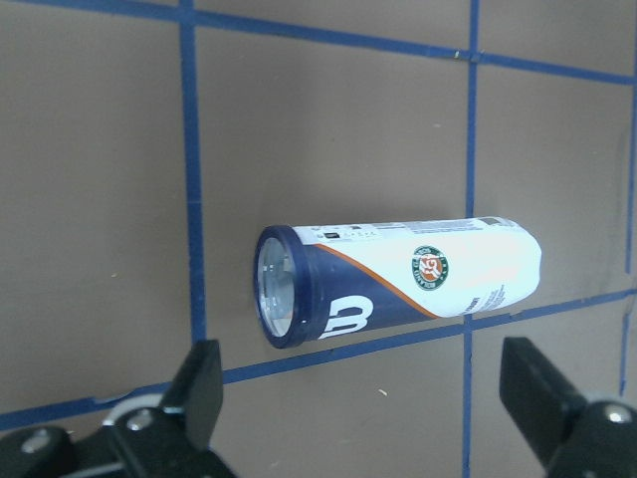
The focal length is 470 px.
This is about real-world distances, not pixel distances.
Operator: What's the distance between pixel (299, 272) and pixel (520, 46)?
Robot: 32.4 cm
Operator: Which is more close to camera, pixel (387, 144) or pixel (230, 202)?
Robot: pixel (230, 202)
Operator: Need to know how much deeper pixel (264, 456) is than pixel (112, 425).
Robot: 24.3 cm
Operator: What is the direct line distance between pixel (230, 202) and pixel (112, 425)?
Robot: 23.2 cm
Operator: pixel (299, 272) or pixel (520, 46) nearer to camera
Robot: pixel (299, 272)
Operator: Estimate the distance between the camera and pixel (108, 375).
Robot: 29.3 cm
